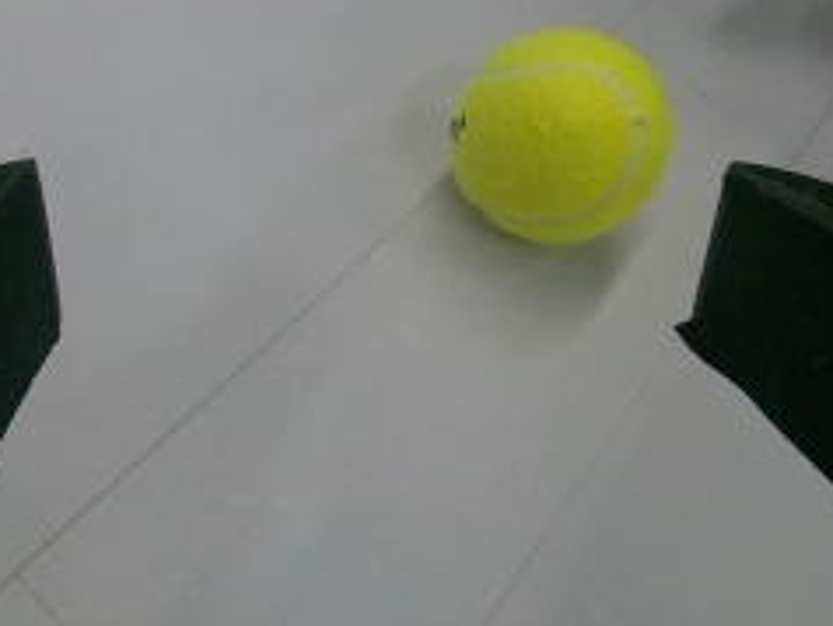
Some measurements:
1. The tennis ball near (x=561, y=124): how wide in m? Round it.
0.06
